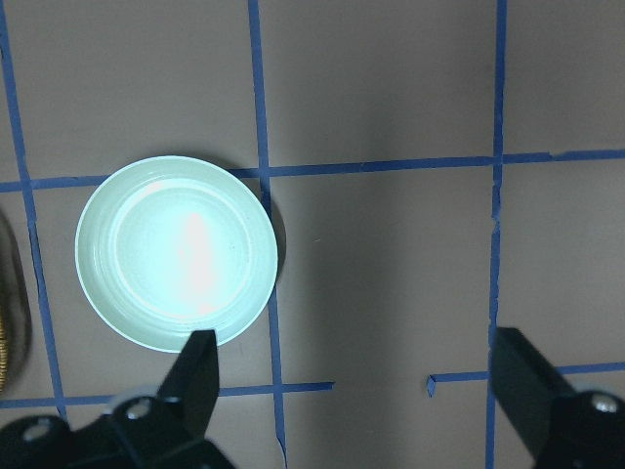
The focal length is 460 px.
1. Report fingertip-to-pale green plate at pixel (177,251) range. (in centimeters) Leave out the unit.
34.4
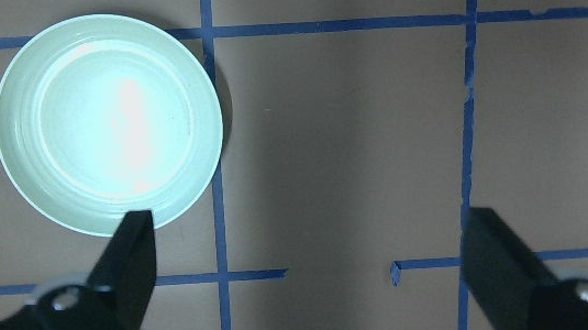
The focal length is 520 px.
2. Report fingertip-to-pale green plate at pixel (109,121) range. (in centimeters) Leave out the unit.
34.3
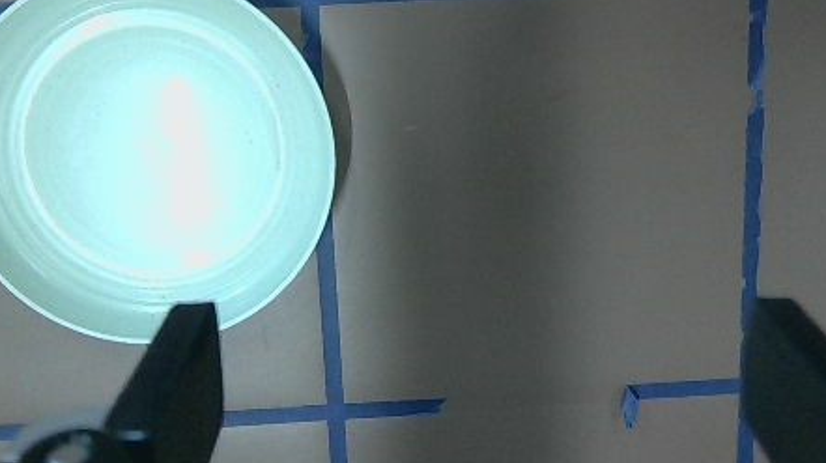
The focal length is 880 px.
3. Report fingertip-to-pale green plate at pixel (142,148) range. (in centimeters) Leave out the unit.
34.2
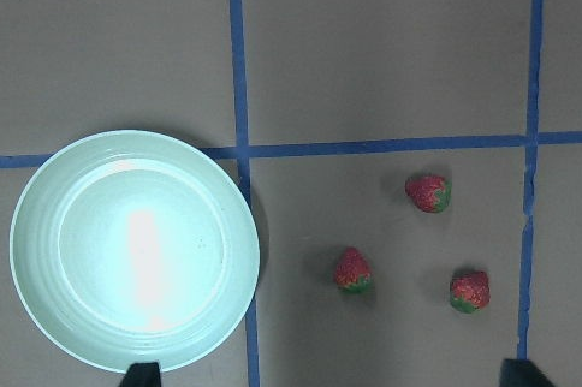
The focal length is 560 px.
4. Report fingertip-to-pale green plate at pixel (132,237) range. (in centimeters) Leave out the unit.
33.5
